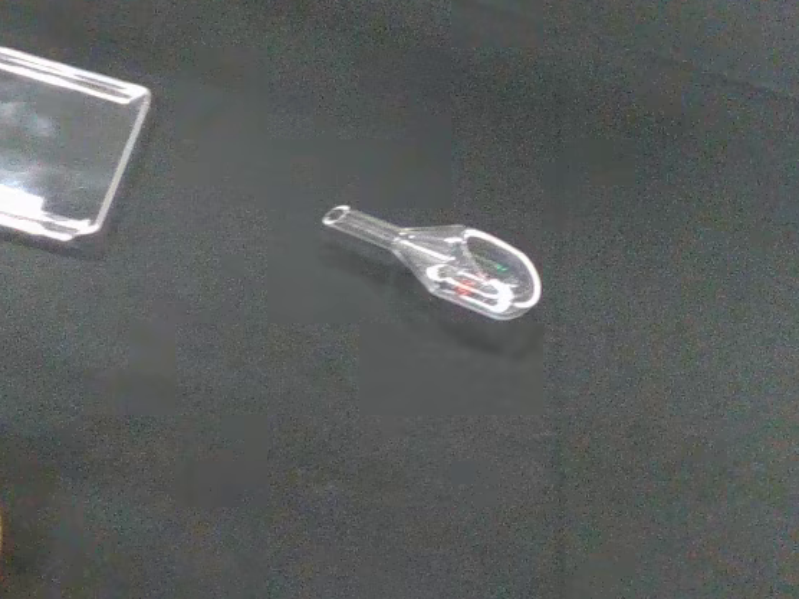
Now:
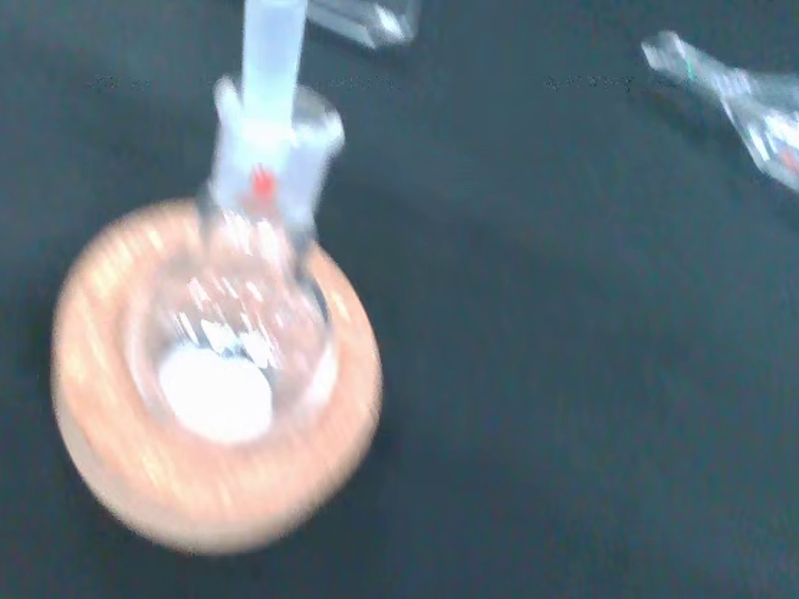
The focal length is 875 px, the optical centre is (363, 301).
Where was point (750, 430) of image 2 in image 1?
[393, 530]
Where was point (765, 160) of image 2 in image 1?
[436, 287]
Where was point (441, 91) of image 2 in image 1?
[126, 269]
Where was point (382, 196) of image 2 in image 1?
[56, 366]
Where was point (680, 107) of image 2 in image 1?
[359, 253]
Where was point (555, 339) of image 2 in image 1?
[209, 471]
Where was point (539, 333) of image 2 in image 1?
[194, 468]
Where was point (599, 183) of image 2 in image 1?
[271, 329]
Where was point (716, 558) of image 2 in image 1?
out of view
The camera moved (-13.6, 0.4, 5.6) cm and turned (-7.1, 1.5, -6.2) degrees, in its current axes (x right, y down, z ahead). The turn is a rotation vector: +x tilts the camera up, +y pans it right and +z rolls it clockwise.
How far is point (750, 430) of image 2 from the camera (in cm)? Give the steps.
Match in image 1: (393, 530)
Lens distortion: small
Corrected for the turn = (393, 530) rotated by (7.1, -1.5, 6.2) degrees = (351, 418)
Disparity in x = 351 - 750 = -399 px
Pixels from centre = 351 - 363 = -12 px
Depth = (focal length * move right - pixels from centre * move ahead) / disparity = (875 * (-13.6) - (-12) * 5.6) / (-399) = (-11900 - (-67.2)) / (-399) = -11832.8 / (-399) = 29.7 cm
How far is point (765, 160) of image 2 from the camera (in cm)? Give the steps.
Match in image 1: (436, 287)
Lens distortion: small
Corrected for the turn = (436, 287) rotated by (7.1, -1.5, 6.2) degrees = (421, 185)
Disparity in x = 421 - 765 = -344 px
Pixels from centre = 421 - 363 = 58 px
Depth = (focal length * move right - pixels from centre * move ahead) / disparity = (875 * (-13.6) - 58 * 5.6) / (-344) = (-11900 - 324.8) / (-344) = -12224.8 / (-344) = 35.5 cm
